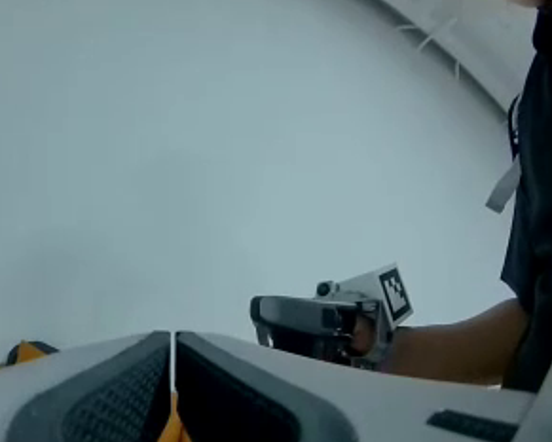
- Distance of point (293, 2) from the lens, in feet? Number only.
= 4.0
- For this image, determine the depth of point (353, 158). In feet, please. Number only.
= 4.1
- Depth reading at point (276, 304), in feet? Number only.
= 0.9
